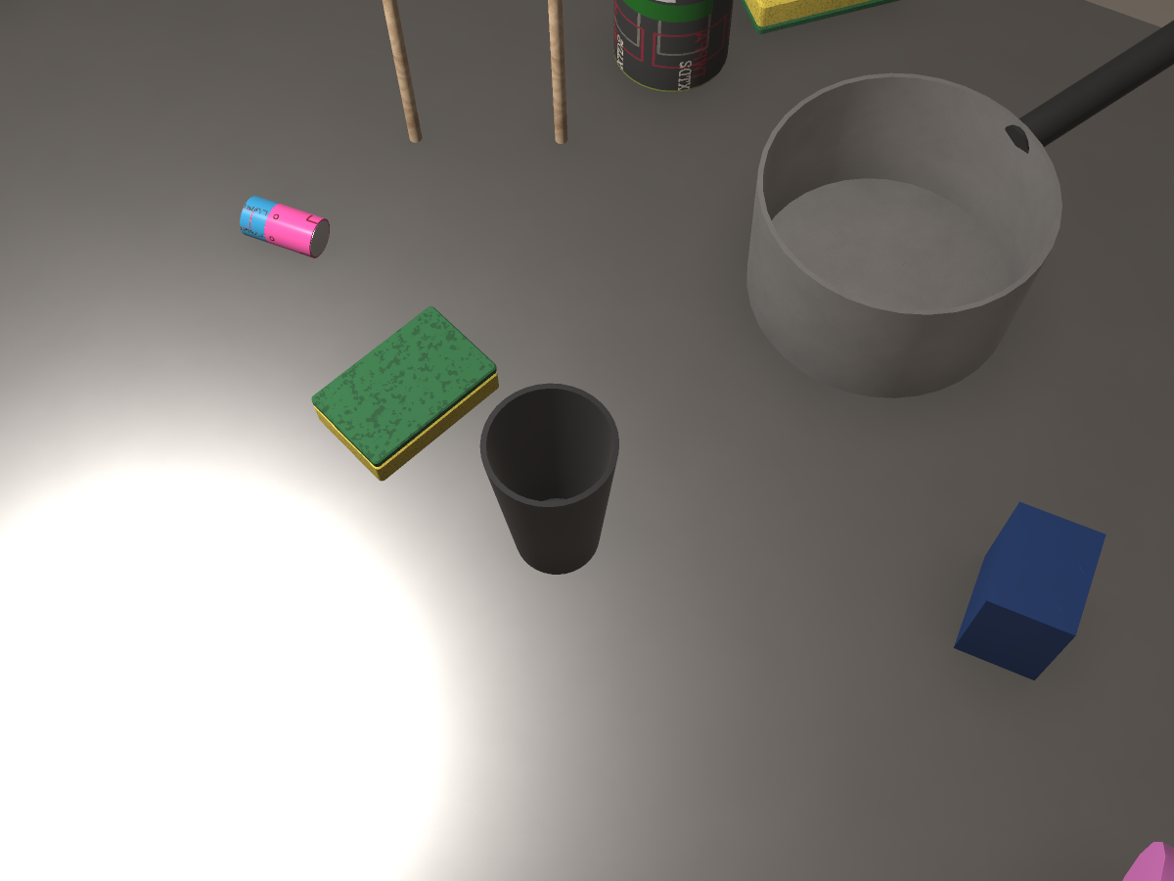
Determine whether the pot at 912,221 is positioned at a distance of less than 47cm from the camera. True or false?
False
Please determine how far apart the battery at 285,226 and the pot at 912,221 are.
Around 39.6cm.
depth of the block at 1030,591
The camera is 66.8cm from the block at 1030,591.
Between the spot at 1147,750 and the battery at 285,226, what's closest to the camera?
The spot at 1147,750 is nearer the lens.
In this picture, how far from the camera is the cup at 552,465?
74.0cm.
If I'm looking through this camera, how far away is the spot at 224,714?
Roughly 71.8cm.
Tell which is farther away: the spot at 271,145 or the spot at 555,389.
My answer is the spot at 271,145.
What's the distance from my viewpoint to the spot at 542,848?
I'd say 68.3cm.
